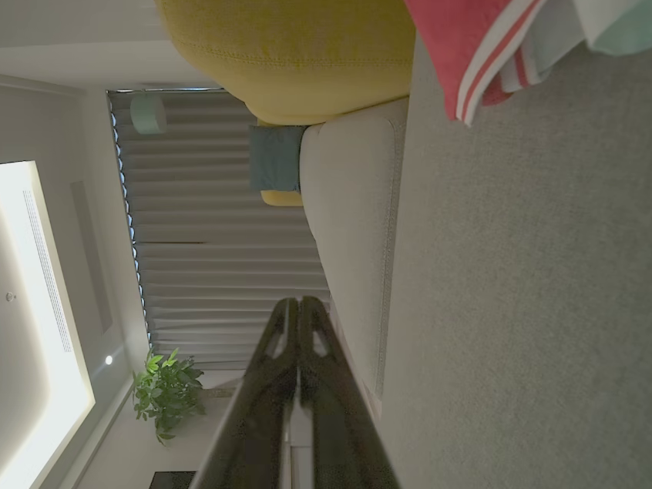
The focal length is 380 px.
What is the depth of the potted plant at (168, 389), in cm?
362.3
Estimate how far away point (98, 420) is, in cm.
368.3
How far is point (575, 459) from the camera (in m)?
0.159
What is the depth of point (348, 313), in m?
0.833
